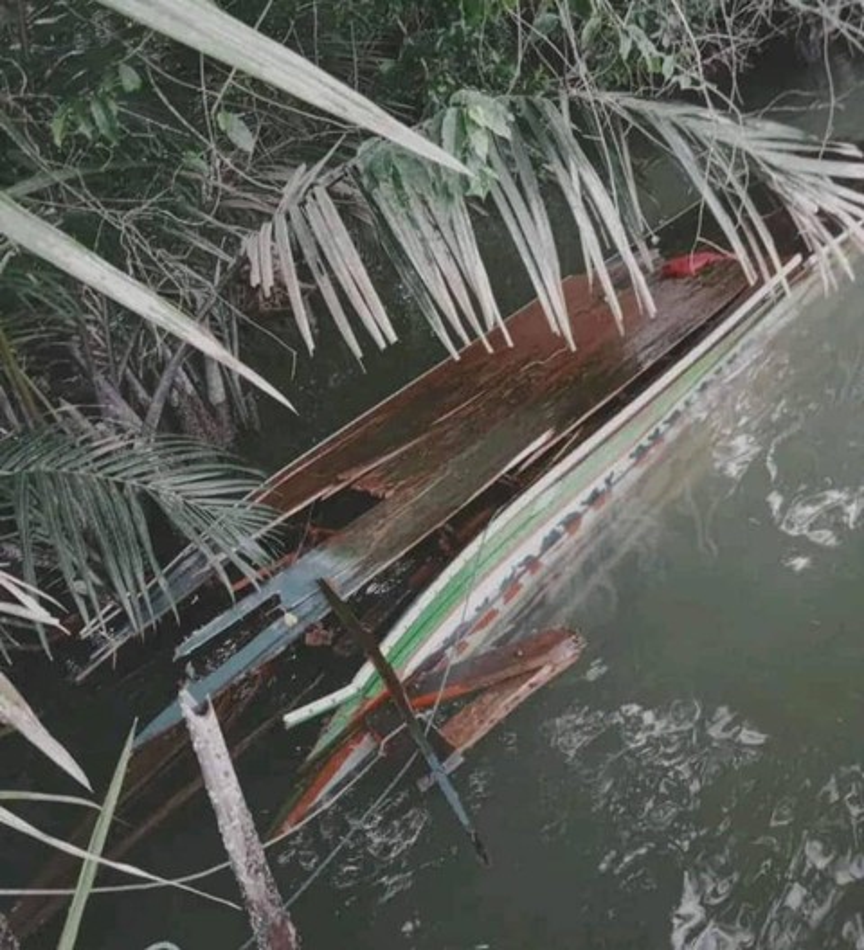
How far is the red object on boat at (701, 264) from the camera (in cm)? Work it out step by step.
Endpoints: (662, 275), (732, 256)
Actual span ~ 24.5 cm
Apparent span = sqrt((732 - 662)**2 + (275 - 256)**2) = 73 px
Focal length ~ 990 px
Distance from the camera = focal length * actual span / apparent span = 990 * 24.5 / 73 = 332.3 cm
